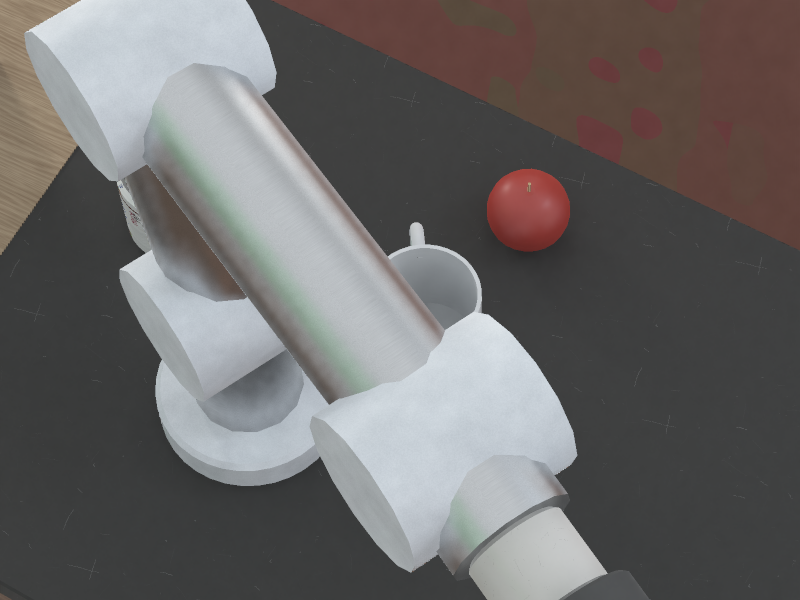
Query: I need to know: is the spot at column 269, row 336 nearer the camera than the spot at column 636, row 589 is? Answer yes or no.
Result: no
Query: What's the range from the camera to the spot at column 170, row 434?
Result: 1.7 m
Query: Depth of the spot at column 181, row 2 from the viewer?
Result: 1.4 m
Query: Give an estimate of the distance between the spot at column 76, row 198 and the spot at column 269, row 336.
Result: 0.3 m
